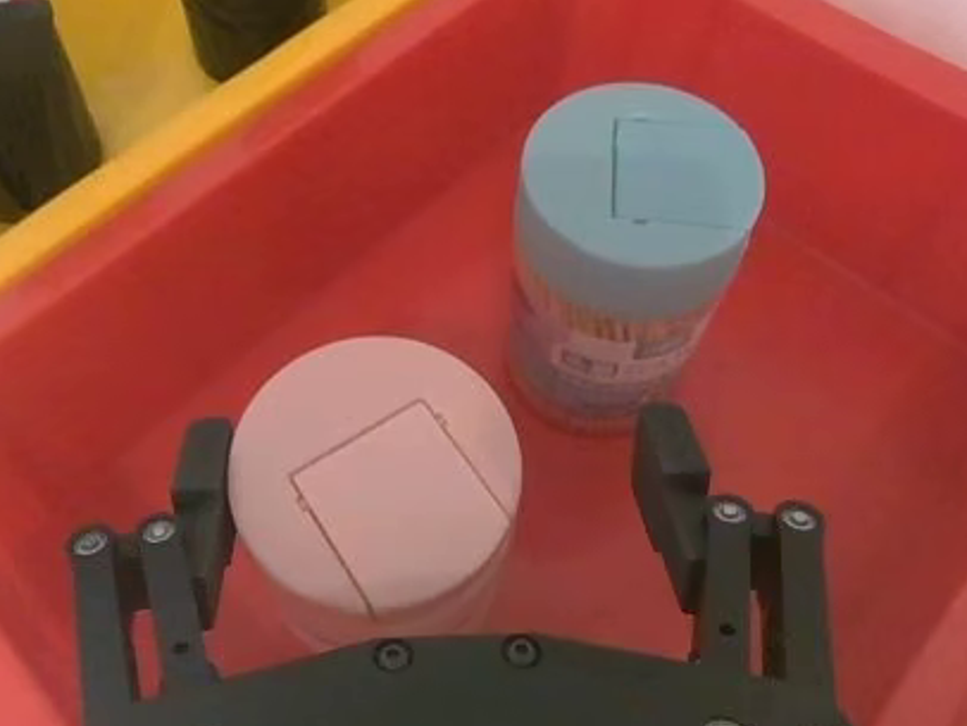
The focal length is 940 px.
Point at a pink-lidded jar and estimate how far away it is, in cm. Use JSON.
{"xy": [377, 477], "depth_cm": 15.0}
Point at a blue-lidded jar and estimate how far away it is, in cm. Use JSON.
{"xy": [632, 205], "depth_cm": 17.9}
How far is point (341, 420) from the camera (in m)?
0.160
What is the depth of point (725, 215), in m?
0.175
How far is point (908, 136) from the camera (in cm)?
22.3
